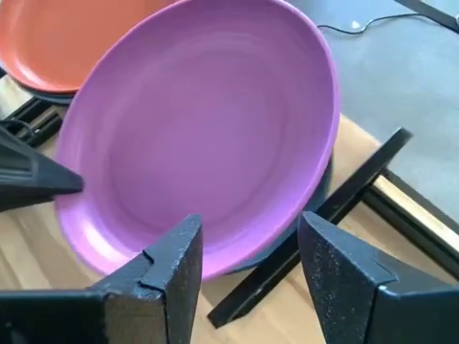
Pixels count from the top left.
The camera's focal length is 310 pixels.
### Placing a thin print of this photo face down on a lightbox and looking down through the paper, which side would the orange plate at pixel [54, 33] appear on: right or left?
Right.

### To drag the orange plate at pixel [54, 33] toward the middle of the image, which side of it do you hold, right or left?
Right.

